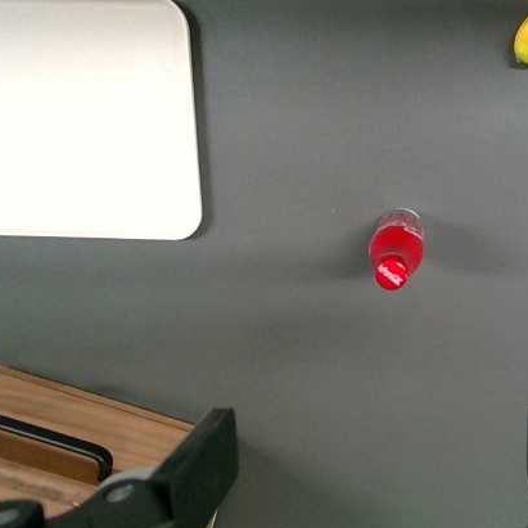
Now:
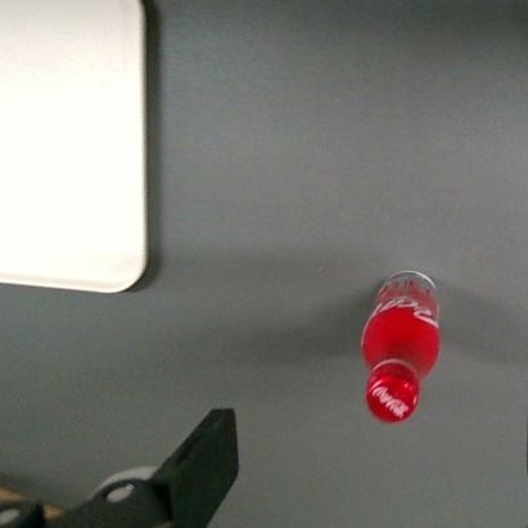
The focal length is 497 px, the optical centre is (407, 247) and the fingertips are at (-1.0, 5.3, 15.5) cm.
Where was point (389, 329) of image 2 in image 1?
[387, 238]
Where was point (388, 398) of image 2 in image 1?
[389, 274]
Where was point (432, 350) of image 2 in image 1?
[417, 249]
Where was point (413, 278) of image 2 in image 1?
[402, 211]
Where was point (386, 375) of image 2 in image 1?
[387, 260]
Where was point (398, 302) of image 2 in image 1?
[393, 223]
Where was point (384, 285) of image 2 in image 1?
[382, 218]
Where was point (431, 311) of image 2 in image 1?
[416, 229]
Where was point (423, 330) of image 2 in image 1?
[411, 238]
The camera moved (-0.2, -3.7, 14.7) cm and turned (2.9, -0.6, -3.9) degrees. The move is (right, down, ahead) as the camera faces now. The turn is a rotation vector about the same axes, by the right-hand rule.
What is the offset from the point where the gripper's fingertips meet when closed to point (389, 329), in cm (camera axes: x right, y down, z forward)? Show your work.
Same point in image 1: (387, 238)
Lens distortion: small
With the camera's turn undone = (387, 238) rotated by (-2.9, 0.6, 3.9) degrees = (392, 262)
Disparity in y = 262 - 329 = -67 px
Pixels from centre = 262 - 247 = 15 px
Depth = (focal length * move down - pixels from centre * move ahead) / disparity = (497 * (-3.7) - 15 * 14.7) / (-67) = (-1838.9 - 220.5) / (-67) = -2059.4 / (-67) = 30.7 cm
Right of the camera = (x - centre x) * depth / focal length = (389 - 407) * 30.7 / 497 = -1.1 cm
Down from the camera = (y - centre y) * depth / focal length = (329 - 247) * 30.7 / 497 = 5.1 cm
From the fingertips = (right, down, depth) - fingertips = (-1.1, 5.1, 30.7) - (-1.0, 5.3, 15.5) = (-0.1, -0.2, 15.2) cm
Between the fingers? no
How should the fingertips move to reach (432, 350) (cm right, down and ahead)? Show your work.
Same point in image 1: (417, 249)
Lens distortion: small
With the camera's turn undone = (417, 249) rotated by (-2.9, 0.6, 3.9) degrees = (421, 275)
Disparity in y = 275 - 350 = -75 px
Pixels from centre = 275 - 247 = 28 px
Depth = (focal length * move down - pixels from centre * move ahead) / disparity = (497 * (-3.7) - 28 * 14.7) / (-75) = (-1838.9 - 411.6) / (-75) = -2250.5 / (-75) = 30.0 cm
Right of the camera = (x - centre x) * depth / focal length = (432 - 407) * 30.0 / 497 = 1.5 cm
Down from the camera = (y - centre y) * depth / focal length = (350 - 247) * 30.0 / 497 = 6.2 cm
From the fingertips = (right, down, depth) - fingertips = (1.5, 6.2, 30.0) - (-1.0, 5.3, 15.5) = (2.5, 0.9, 14.5) cm
Between the fingers? no
